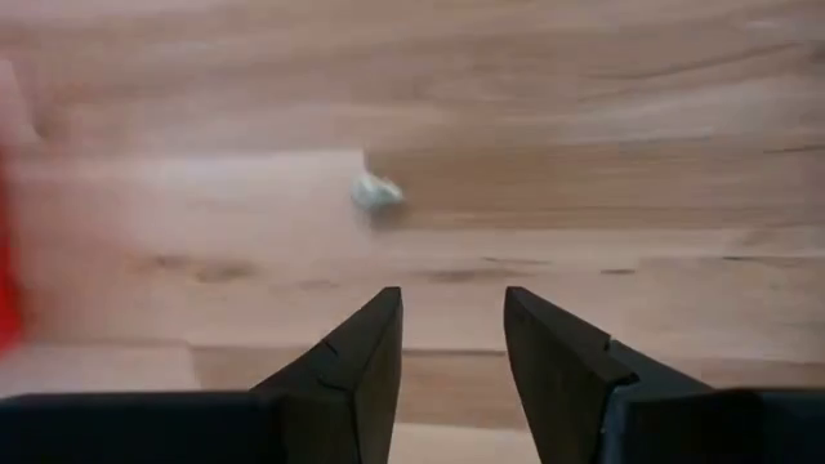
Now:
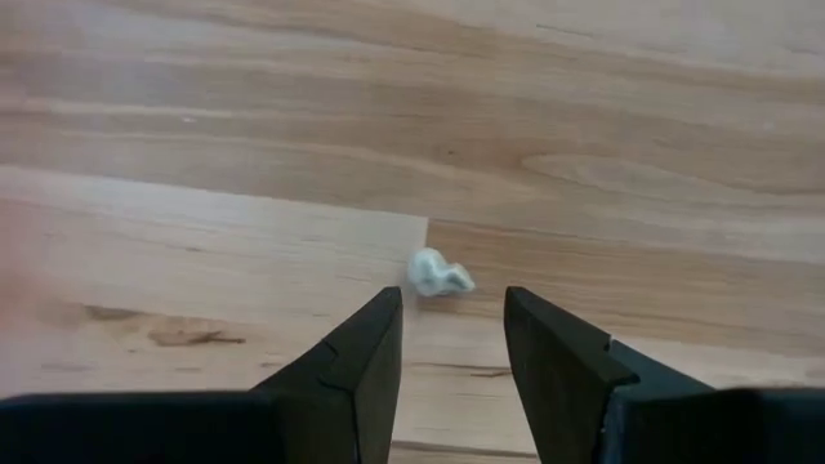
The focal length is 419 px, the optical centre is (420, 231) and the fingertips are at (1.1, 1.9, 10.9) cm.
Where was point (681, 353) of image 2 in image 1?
[608, 241]
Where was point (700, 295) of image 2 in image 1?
[608, 182]
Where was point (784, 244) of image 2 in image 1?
[667, 122]
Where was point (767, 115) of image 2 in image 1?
[604, 14]
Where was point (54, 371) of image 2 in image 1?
[143, 308]
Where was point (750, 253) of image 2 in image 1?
[640, 135]
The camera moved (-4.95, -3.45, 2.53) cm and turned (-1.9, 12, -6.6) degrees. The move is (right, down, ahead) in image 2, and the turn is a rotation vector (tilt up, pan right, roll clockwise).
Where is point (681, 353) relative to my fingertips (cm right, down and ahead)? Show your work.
In image 1: (608, 241)
Lens distortion: small
With the camera's turn undone = (608, 241) rotated by (1.9, -12, 6.6) degrees = (509, 242)
Shift in x = 509 - 681 = -172 px
Pixels from centre = 509 - 420 = 89 px
Depth = (focal length * move right - pixels from centre * move ahead) / shift = (419 * (-4.95) - 89 * 2.53) / (-172) = (-2074.05 - 225.17) / (-172) = -2299.22 / (-172) = 13.4 cm
Right of the camera = (x - centre x) * depth / focal length = (681 - 420) * 13.4 / 419 = 8.3 cm
Down from the camera = (y - centre y) * depth / focal length = (353 - 231) * 13.4 / 419 = 3.9 cm
Offset = (right, down, depth) - fingertips = (8.3, 3.9, 13.4) - (1.1, 1.9, 10.9) = (7.2, 2.0, 2.5) cm
Between the fingers? no
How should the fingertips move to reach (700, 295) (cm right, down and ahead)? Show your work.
In image 1: (608, 182)
Lens distortion: small
With the camera's turn undone = (608, 182) rotated by (1.9, -12, 6.6) degrees = (516, 187)
Shift in x = 516 - 700 = -184 px
Pixels from centre = 516 - 420 = 96 px
Depth = (focal length * move right - pixels from centre * move ahead) / shift = (419 * (-4.95) - 96 * 2.53) / (-184) = (-2074.05 - 242.88) / (-184) = -2316.93 / (-184) = 12.6 cm
Right of the camera = (x - centre x) * depth / focal length = (700 - 420) * 12.6 / 419 = 8.4 cm
Down from the camera = (y - centre y) * depth / focal length = (295 - 231) * 12.6 / 419 = 1.9 cm
Offset = (right, down, depth) - fingertips = (8.4, 1.9, 12.6) - (1.1, 1.9, 10.9) = (7.3, 0.0, 1.7) cm
Between the fingers? no
